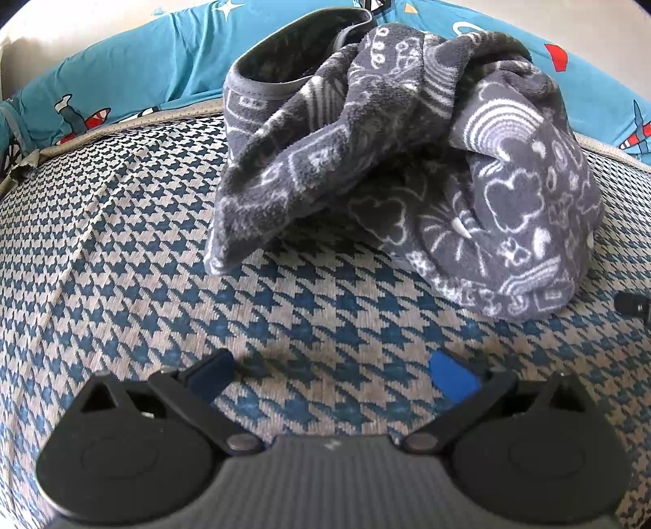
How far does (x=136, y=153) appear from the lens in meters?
0.300

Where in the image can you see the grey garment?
(407,171)

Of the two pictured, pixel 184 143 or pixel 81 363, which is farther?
pixel 184 143

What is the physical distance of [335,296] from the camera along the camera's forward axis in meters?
0.190

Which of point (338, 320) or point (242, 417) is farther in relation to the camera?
point (338, 320)

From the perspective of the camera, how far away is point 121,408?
2.40 inches

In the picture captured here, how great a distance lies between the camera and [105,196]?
25.0 cm

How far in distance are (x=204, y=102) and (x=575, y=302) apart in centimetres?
49.1

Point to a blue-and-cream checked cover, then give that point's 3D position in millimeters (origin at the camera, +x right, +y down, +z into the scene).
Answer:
(134,252), at (-158, -22, 205)

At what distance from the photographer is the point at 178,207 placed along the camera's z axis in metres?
0.236

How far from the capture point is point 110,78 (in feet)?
1.012

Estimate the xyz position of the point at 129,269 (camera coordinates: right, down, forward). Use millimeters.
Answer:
(-154, -8, 195)

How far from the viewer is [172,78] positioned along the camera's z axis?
32.4cm

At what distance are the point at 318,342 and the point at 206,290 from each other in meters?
0.082

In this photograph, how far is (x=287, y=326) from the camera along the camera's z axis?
17.6cm

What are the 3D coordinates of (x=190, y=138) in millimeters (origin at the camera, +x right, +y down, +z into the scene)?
(-174, -174, 313)

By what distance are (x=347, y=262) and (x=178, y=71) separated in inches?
15.30

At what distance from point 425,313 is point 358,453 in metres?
0.140

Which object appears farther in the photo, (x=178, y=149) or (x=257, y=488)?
(x=178, y=149)
